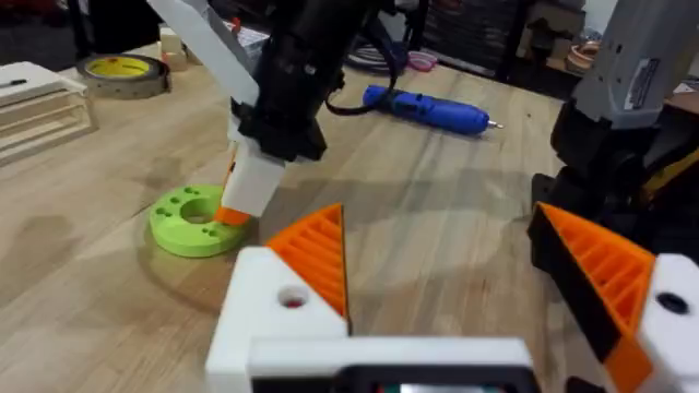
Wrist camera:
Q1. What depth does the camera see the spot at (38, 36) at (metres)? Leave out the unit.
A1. 2.678

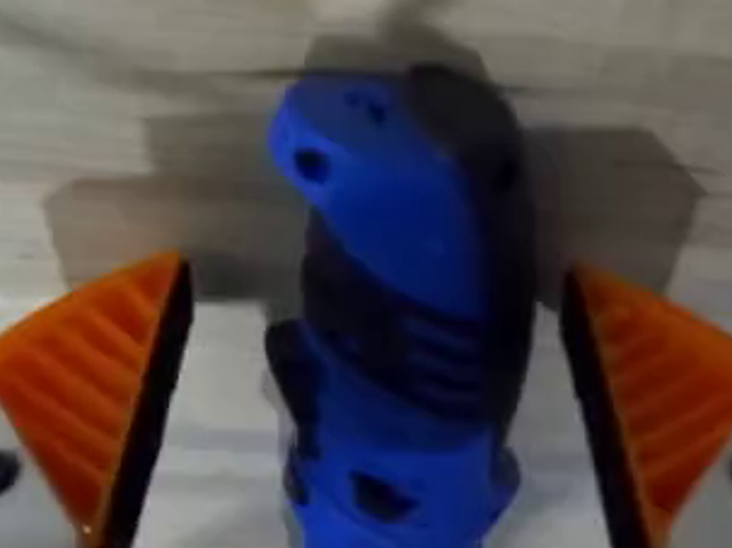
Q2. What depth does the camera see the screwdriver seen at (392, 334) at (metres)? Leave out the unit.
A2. 0.168

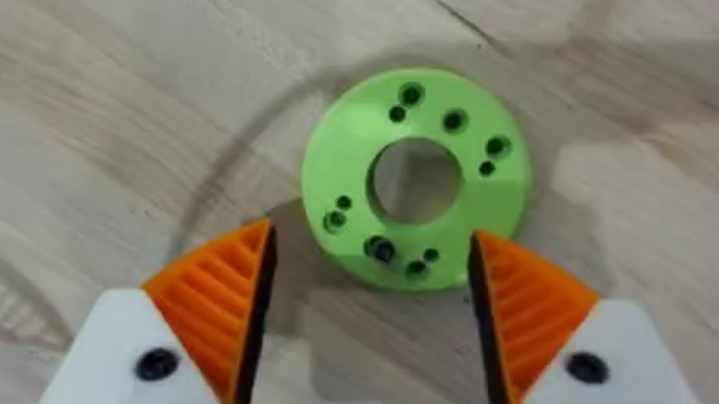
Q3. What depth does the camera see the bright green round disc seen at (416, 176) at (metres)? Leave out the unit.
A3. 0.238

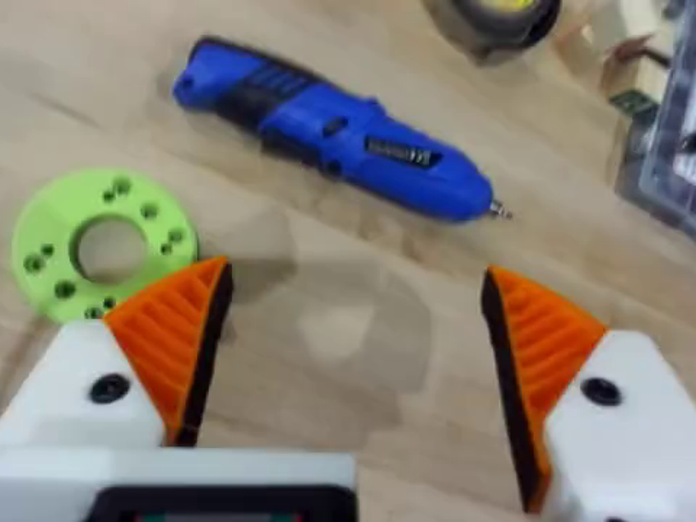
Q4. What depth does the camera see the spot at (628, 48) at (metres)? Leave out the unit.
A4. 0.402

